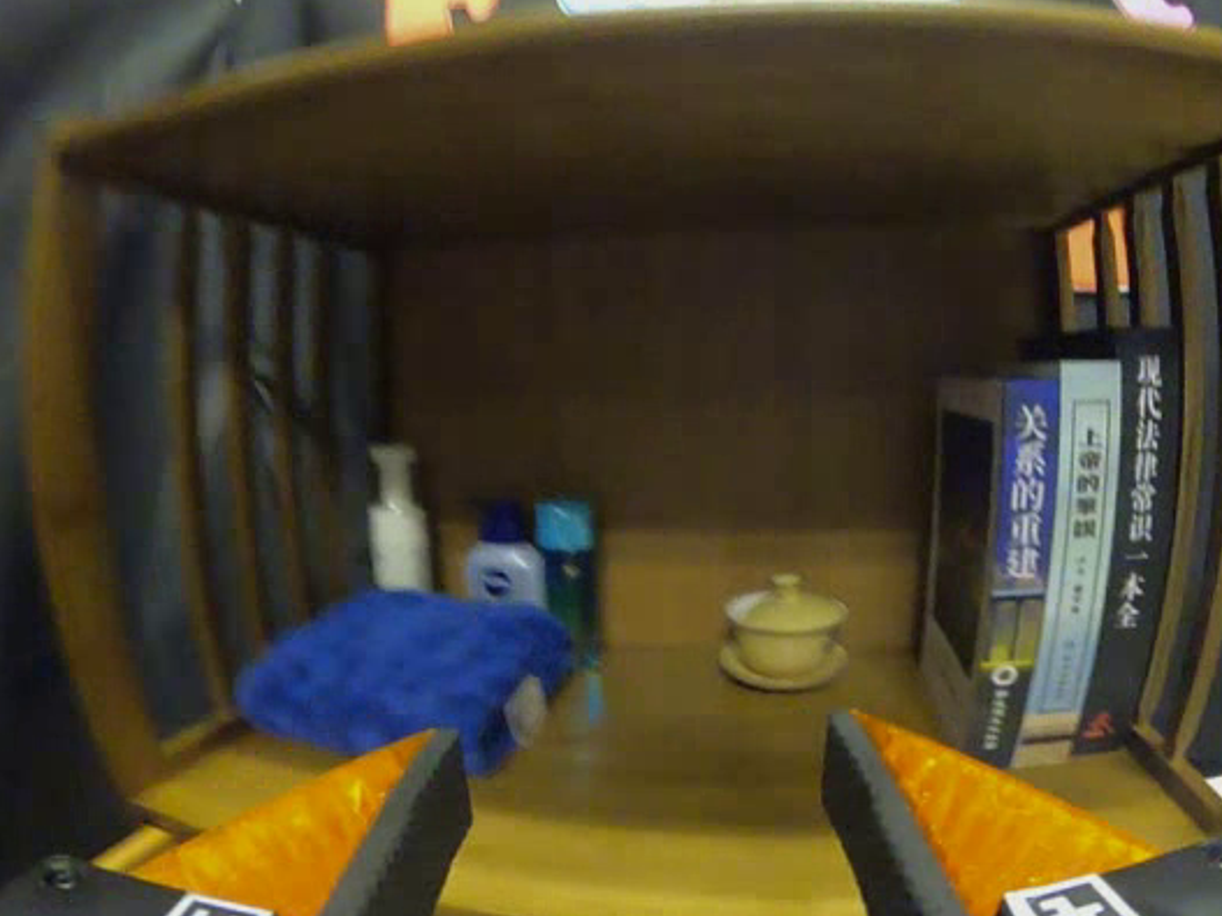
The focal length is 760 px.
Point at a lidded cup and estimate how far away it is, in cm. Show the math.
Position in the image: (789, 631)
Edge pixels: (730, 630), (846, 636)
Span in pixels = √((846 − 730)² + (636 − 630)²) = 116 px
Actual span ≈ 8.2 cm
Depth = focal length × actual span / span in pixels = 760 × 8.2 / 116 = 53.7 cm
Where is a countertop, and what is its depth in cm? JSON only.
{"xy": [675, 829], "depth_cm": 33.9}
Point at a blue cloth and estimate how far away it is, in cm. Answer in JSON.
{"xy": [402, 673], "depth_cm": 42.3}
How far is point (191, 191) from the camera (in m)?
0.388
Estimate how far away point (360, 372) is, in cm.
60.8
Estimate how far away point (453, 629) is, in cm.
48.5
